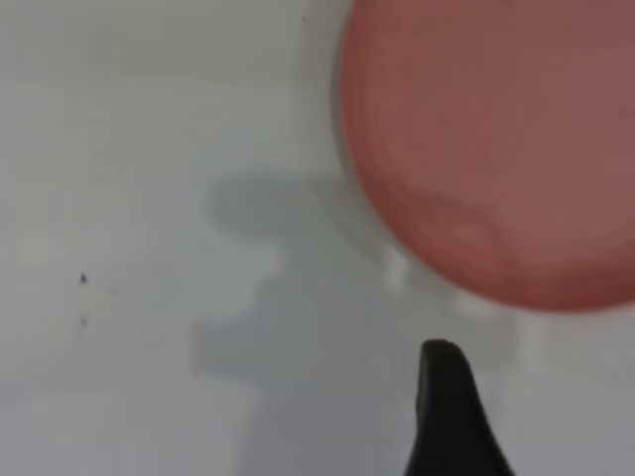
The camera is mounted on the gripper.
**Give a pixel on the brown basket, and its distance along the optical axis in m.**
not in frame

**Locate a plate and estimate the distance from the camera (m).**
(496, 150), 0.30 m

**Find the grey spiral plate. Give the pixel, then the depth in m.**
no grey spiral plate in view

